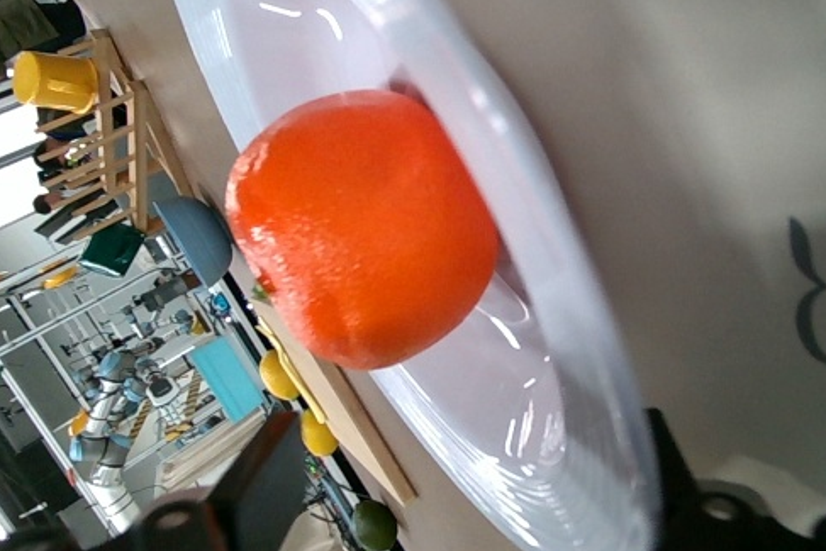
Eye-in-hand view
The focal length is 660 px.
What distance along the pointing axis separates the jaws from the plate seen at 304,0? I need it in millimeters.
Something like 49 mm.
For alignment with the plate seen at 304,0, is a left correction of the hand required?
Yes
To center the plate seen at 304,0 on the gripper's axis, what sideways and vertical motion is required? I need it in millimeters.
Move the gripper 51 mm to the left and 112 mm up.
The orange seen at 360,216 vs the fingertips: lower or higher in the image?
In the image, the orange seen at 360,216 appears higher than the fingertips.
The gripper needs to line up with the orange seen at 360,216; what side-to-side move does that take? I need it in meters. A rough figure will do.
Approximately 0.02 m to the left.
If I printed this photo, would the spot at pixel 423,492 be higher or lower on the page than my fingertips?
The spot at pixel 423,492 is lower in the photo.
